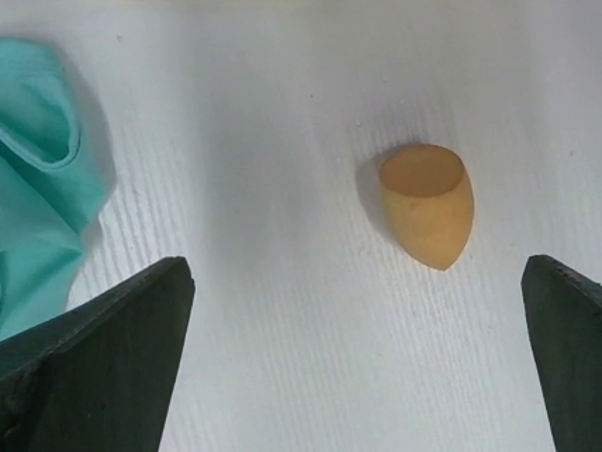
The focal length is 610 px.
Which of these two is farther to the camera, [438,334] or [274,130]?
[438,334]

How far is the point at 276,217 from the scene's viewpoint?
0.904 feet

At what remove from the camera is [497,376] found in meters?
0.297

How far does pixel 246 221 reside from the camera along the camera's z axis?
10.81 inches

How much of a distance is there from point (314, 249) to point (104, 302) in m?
0.170

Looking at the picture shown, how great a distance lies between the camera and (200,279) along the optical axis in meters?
0.276

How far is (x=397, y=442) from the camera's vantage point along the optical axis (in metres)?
0.296

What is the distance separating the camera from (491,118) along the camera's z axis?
27.9 centimetres

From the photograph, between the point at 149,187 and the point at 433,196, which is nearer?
the point at 433,196

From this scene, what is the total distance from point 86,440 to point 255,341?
187mm

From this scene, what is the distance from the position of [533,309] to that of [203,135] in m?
0.172

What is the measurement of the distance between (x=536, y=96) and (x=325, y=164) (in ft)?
0.353

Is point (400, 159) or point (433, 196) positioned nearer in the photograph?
point (433, 196)

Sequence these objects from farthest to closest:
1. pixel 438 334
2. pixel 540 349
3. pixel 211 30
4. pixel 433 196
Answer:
pixel 438 334 → pixel 211 30 → pixel 433 196 → pixel 540 349

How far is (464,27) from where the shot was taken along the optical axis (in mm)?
272

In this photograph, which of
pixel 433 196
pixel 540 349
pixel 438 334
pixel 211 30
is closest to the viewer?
pixel 540 349

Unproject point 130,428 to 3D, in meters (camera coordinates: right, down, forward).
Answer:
(-0.030, 0.036, 0.113)

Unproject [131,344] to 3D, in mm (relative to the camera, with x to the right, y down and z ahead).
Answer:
(-30, 21, 113)

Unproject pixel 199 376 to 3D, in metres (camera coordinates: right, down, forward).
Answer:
(-0.045, 0.067, 0.281)

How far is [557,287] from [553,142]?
7.29 inches

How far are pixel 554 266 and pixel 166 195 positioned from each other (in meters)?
0.182

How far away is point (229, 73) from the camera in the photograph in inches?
10.44

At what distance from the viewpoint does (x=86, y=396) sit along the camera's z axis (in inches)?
3.78
